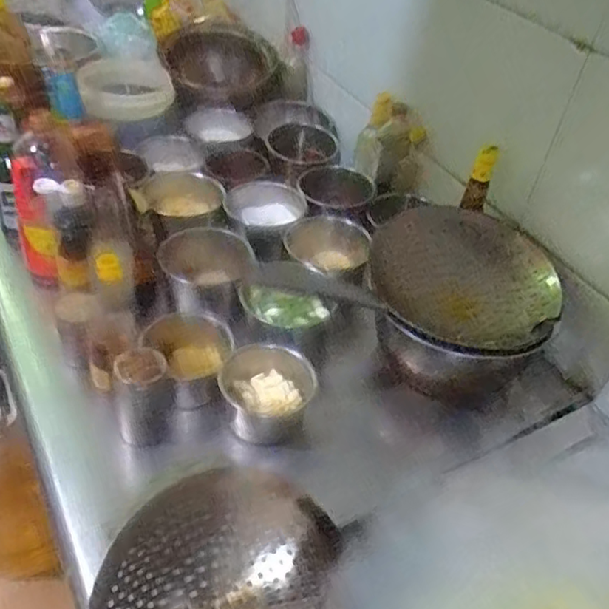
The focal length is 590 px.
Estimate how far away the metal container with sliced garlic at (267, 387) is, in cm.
84.7
